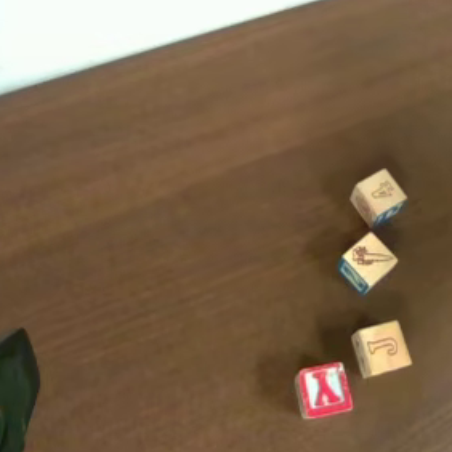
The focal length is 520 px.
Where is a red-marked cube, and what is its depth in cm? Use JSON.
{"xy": [322, 390], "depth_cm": 33.9}
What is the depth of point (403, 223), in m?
0.431
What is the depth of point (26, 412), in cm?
9.3
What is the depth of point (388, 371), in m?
0.348
